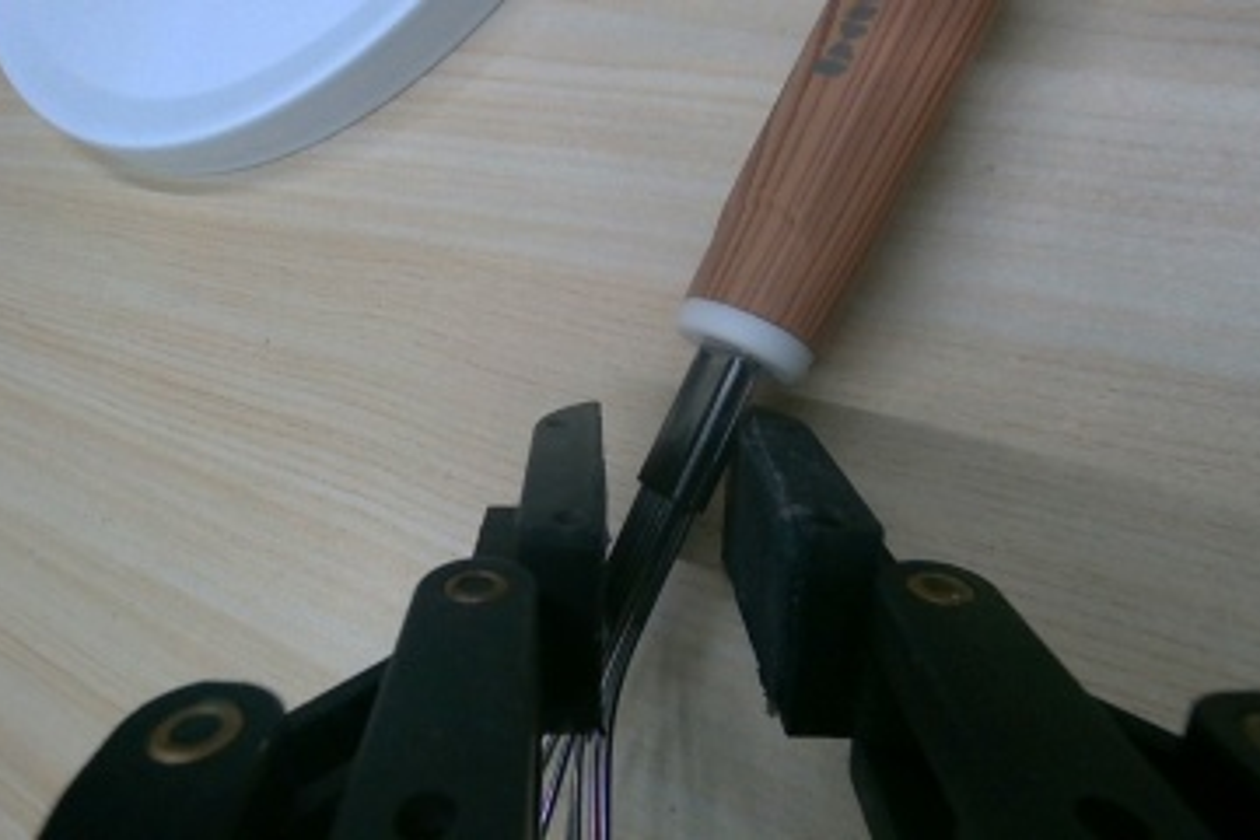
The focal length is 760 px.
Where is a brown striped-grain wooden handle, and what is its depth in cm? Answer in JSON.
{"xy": [887, 50], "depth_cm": 9.1}
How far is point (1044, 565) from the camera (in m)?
0.096
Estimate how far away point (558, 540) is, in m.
0.072
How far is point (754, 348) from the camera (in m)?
0.086
